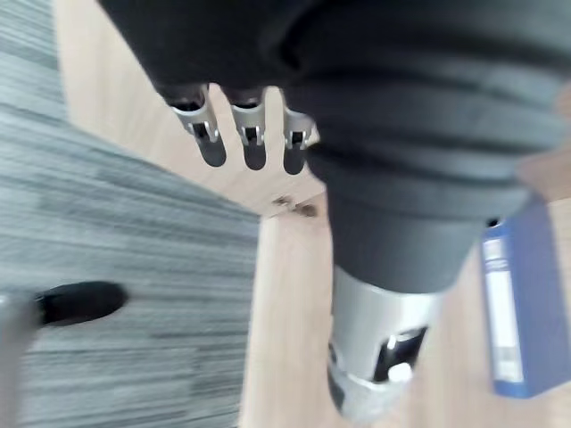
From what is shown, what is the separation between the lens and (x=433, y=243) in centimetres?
6.2

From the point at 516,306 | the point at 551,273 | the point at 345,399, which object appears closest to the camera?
the point at 345,399

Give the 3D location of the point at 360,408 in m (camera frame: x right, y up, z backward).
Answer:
(0.026, -0.072, -0.104)

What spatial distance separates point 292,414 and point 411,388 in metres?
0.377

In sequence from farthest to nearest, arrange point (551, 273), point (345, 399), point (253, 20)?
point (551, 273) > point (345, 399) > point (253, 20)

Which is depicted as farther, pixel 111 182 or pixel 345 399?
pixel 111 182

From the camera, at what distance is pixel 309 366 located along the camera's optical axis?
60.6 cm

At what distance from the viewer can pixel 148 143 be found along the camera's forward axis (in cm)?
44.8

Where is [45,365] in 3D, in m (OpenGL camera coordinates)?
(-0.392, -0.227, -0.424)

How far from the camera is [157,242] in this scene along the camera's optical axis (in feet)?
1.802

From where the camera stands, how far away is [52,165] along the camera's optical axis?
1.577 ft

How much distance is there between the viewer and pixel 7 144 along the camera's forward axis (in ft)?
1.484

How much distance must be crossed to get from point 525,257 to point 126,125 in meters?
0.604

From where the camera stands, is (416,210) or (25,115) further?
(25,115)

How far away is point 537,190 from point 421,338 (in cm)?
46.0

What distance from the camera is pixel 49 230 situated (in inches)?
18.15

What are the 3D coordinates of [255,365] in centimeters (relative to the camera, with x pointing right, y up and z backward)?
(-7.8, -30.4, -57.5)

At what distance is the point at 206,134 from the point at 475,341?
1.212ft

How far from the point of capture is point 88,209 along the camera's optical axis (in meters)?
0.497

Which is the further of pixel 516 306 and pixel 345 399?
pixel 516 306

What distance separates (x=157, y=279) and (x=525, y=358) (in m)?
0.587

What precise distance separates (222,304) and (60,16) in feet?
1.691

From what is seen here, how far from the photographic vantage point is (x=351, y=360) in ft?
0.303
